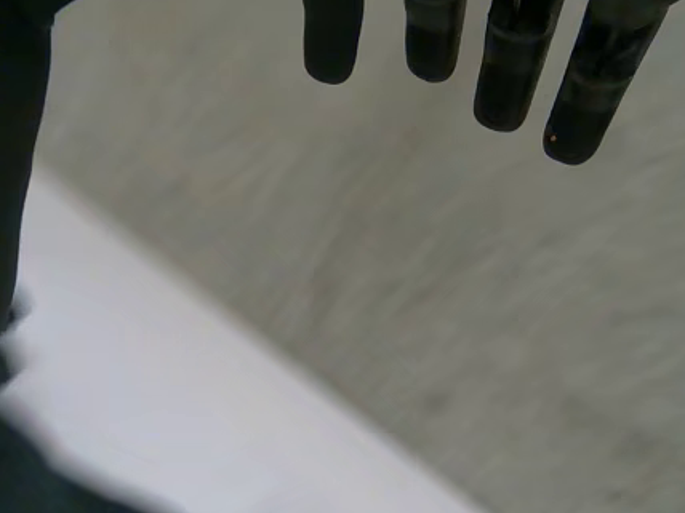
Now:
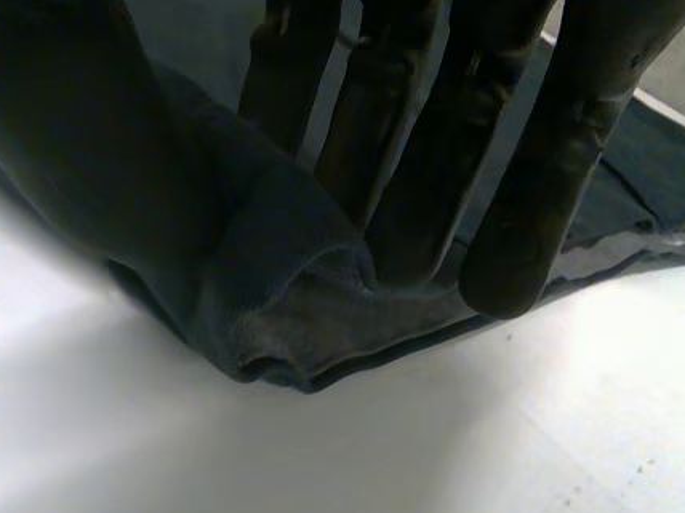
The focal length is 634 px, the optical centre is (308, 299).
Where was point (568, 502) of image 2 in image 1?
out of view
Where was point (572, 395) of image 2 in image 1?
out of view
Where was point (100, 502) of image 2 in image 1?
out of view
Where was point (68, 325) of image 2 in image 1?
out of view
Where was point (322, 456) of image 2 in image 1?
out of view
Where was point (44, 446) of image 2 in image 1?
out of view
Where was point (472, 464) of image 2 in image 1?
out of view
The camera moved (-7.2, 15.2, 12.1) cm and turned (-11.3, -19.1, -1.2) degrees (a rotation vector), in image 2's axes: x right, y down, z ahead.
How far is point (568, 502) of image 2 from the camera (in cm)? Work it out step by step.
In image 1: out of view, so can't triangulate
Depth by eye ≈ 14.5 cm
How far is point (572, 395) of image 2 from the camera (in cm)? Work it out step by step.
In image 1: out of view, so can't triangulate
Depth by eye ≈ 17.5 cm
